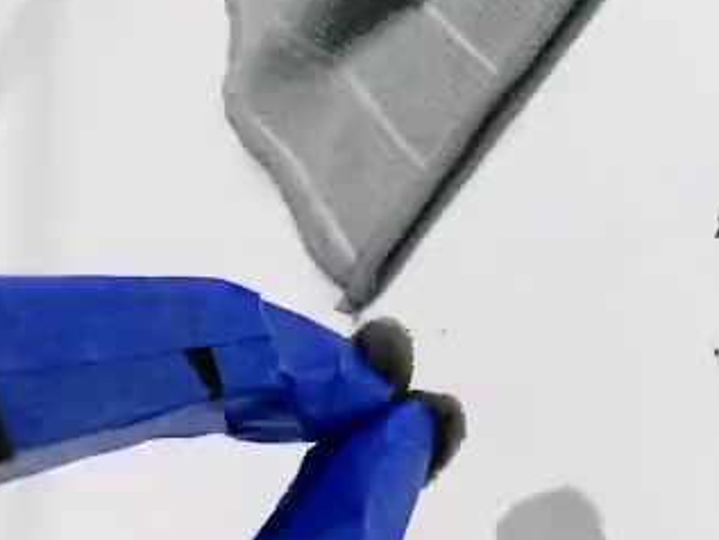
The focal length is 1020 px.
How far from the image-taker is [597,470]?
0.151 metres

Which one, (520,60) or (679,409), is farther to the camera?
(520,60)

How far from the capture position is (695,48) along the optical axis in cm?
16.6

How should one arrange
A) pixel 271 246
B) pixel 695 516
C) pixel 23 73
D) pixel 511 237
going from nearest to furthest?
pixel 695 516 → pixel 511 237 → pixel 271 246 → pixel 23 73

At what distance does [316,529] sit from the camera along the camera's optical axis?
0.113 metres

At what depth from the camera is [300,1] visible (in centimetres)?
25.9

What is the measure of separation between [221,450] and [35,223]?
24.7 centimetres

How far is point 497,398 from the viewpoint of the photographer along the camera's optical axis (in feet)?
0.573

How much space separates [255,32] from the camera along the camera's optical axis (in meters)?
0.289

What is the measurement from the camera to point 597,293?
0.539ft

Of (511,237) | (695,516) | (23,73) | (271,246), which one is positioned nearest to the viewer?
(695,516)

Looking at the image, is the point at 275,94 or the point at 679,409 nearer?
the point at 679,409

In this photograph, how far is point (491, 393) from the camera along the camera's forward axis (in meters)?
0.177

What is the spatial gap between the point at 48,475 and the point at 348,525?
23.2 cm

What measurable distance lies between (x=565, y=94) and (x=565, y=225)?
0.029 metres

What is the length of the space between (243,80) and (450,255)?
0.362 feet

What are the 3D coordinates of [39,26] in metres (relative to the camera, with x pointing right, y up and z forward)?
(-0.169, 0.130, 0.588)

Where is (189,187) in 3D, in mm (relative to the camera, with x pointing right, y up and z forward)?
(-51, 25, 327)

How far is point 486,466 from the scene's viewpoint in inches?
6.73

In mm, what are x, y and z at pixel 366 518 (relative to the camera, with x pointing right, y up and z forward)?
(1, -28, 115)

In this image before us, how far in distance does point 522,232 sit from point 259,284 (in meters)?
0.096

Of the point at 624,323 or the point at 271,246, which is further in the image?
the point at 271,246
